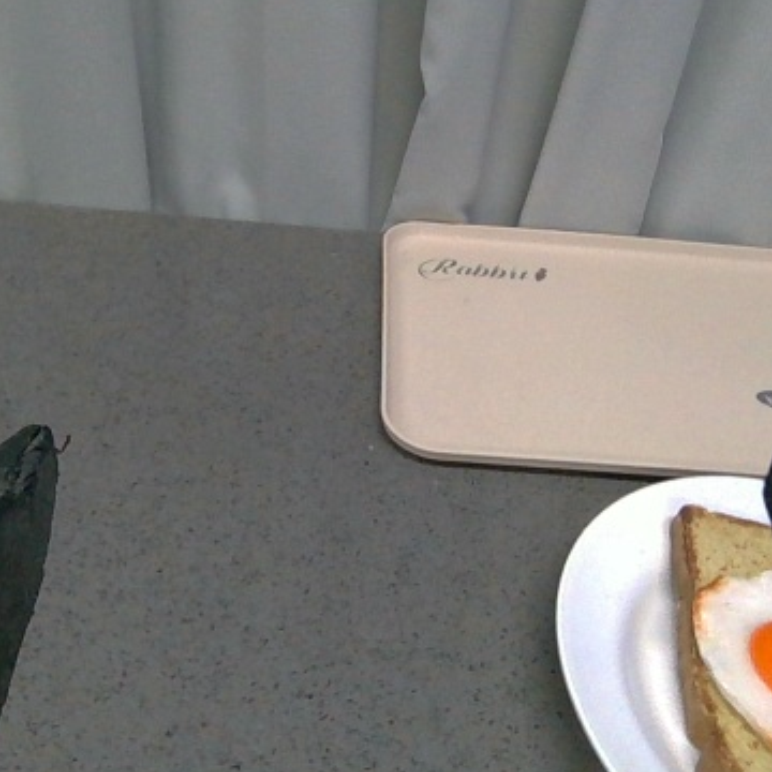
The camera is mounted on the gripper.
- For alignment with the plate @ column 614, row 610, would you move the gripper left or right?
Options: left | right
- right
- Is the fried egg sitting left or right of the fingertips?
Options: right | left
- right
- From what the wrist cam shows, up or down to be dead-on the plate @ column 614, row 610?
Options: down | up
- down
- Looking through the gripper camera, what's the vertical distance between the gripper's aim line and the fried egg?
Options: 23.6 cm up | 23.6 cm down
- 23.6 cm down
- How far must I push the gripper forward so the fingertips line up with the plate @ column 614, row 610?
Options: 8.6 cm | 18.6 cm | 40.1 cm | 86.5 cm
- 18.6 cm
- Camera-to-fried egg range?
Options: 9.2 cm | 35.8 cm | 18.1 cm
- 35.8 cm
